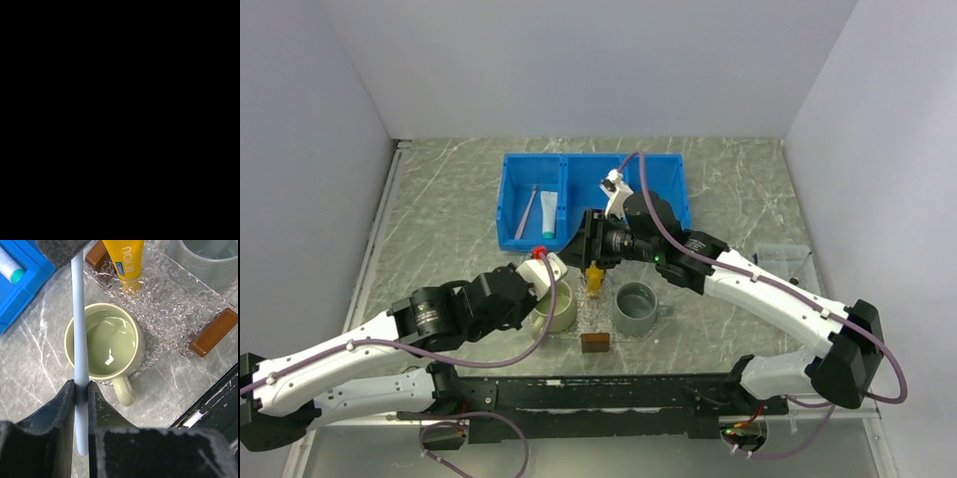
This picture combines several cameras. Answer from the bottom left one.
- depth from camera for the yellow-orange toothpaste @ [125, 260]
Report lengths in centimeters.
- 23.2 cm.
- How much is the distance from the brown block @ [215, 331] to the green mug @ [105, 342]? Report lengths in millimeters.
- 151 mm.
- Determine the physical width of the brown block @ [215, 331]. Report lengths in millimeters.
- 22 mm.
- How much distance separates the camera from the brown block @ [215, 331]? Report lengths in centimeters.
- 23.3 cm.
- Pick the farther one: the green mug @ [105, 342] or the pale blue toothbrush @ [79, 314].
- The green mug.
